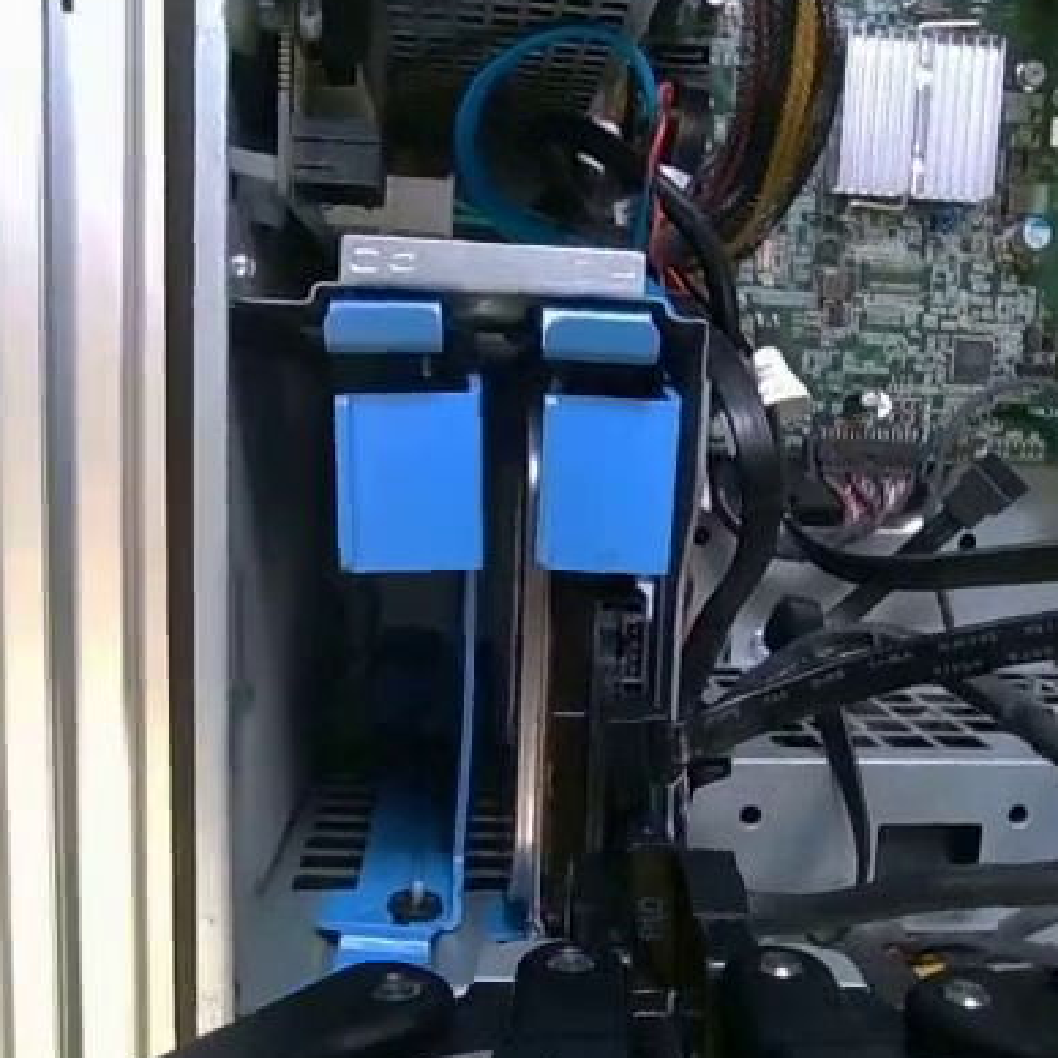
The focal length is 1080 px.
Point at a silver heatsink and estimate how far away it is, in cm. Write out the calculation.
Pixel: (923, 104)
Endpoints: (914, 196), (928, 25)
Size in pixels = √((928 − 914)² + (196 − 25)²) = 172 px
Actual size ≈ 4.5 cm
Distance = focal length × actual size / size in pixels = 1080 × 4.5 / 172 = 28.3 cm
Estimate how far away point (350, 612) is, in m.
0.296
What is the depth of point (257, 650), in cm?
18.5
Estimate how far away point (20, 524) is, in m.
0.300
